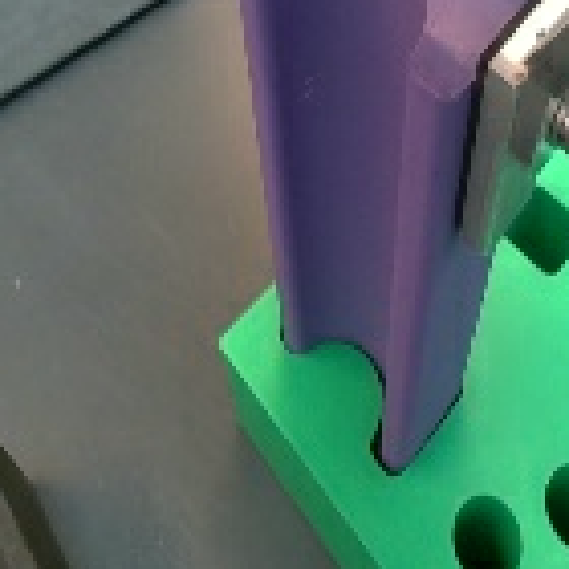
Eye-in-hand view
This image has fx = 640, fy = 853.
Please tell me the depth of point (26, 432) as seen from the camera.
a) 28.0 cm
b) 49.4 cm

a

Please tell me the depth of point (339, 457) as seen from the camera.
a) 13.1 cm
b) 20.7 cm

b

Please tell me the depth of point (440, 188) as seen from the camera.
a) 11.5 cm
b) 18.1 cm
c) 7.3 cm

a

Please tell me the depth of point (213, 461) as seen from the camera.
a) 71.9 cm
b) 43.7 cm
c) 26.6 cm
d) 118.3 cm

c

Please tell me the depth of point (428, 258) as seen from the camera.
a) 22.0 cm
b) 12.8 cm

b

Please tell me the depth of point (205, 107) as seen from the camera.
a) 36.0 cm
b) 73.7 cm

a

